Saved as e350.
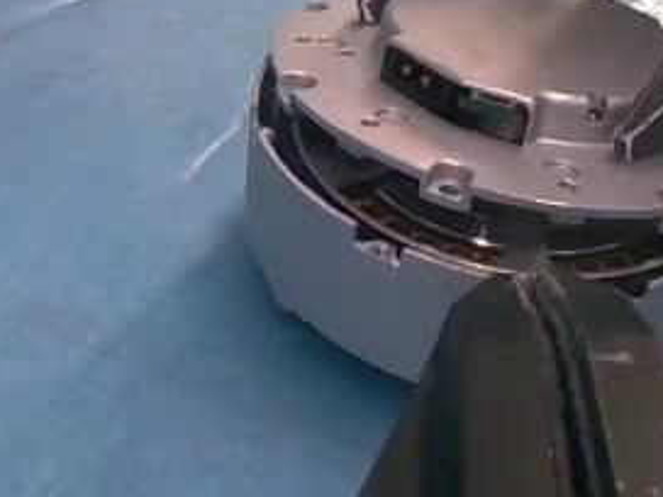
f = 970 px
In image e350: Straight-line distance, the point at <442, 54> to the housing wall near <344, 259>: 4 cm.
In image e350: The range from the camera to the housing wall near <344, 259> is 15 cm.
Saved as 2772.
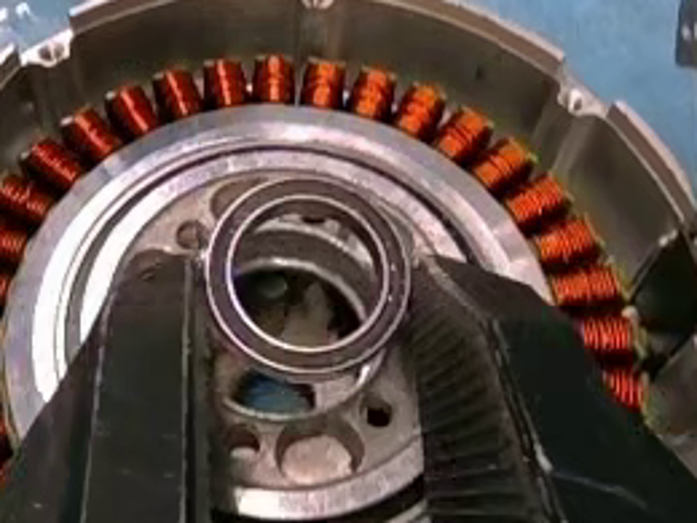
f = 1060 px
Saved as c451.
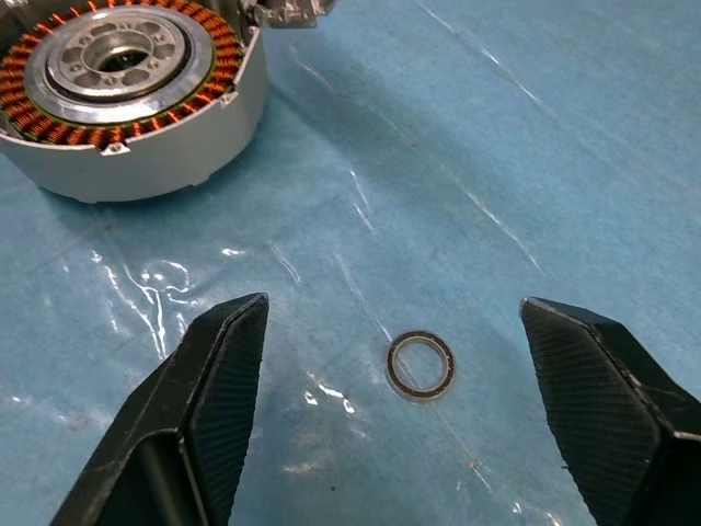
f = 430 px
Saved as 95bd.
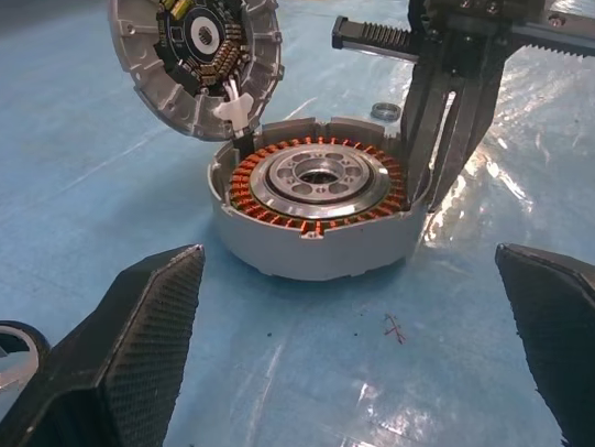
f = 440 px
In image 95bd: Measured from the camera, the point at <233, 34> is 20 cm away.
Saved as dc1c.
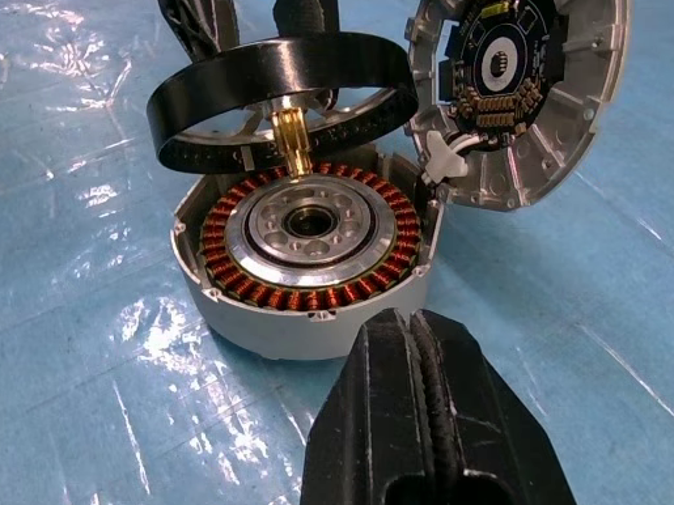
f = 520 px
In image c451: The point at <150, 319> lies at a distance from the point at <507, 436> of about 11 cm.
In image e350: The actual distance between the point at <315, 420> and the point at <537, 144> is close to 6 cm.
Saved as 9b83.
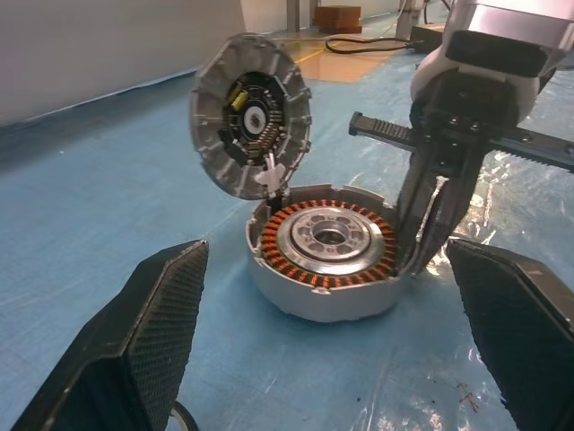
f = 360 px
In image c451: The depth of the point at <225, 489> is 7 cm.
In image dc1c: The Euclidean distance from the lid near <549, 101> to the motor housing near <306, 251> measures 8 cm.
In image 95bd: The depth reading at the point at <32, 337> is 16 cm.
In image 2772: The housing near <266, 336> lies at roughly 10 cm from the camera.
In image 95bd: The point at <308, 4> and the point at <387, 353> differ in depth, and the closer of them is the point at <387, 353>.
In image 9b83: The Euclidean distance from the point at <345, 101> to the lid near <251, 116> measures 35 cm.
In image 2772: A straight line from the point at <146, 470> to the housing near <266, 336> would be 3 cm long.
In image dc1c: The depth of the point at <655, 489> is 15 cm.
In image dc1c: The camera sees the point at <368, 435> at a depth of 6 cm.
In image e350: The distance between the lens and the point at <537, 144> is 15 cm.
